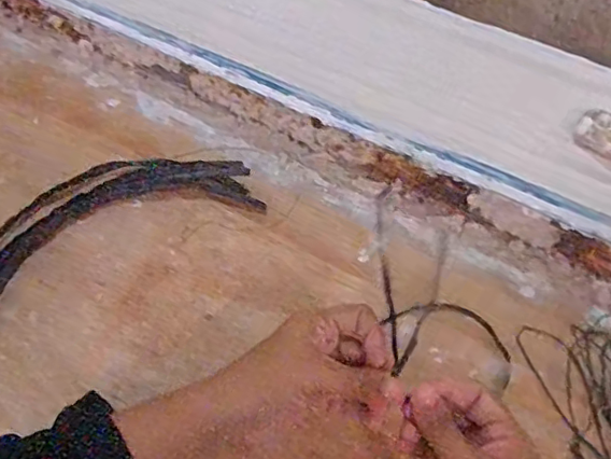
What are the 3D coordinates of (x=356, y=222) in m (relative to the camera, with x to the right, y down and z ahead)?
(0.042, -0.006, 0.529)

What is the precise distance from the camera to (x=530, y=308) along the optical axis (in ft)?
1.62

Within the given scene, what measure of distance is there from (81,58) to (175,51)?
0.414 feet

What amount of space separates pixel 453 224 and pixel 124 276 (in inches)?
10.89

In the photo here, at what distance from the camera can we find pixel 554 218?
48.0 cm

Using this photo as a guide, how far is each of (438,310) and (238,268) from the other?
0.523 ft

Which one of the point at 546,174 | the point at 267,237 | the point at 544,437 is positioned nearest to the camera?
the point at 544,437

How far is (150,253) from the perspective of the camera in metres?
0.49

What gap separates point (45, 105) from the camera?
0.58 meters

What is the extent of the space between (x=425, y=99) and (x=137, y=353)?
44.7 cm

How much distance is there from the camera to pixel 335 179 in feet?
1.83

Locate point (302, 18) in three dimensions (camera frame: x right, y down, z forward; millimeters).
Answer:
(-6, -248, 718)

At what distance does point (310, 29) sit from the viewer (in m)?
0.72

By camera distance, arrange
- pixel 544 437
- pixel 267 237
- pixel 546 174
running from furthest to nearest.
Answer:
pixel 546 174 > pixel 267 237 > pixel 544 437

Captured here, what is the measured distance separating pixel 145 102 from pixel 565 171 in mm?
450

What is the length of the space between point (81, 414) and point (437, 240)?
30.9cm

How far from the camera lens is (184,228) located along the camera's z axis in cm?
50.6

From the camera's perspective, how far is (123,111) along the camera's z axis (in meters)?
0.58

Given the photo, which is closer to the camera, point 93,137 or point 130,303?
point 130,303

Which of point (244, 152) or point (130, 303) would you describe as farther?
point (244, 152)

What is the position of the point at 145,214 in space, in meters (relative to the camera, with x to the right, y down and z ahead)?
(-0.139, -0.013, 0.510)

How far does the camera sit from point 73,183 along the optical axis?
51.2cm

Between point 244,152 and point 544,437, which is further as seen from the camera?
point 244,152
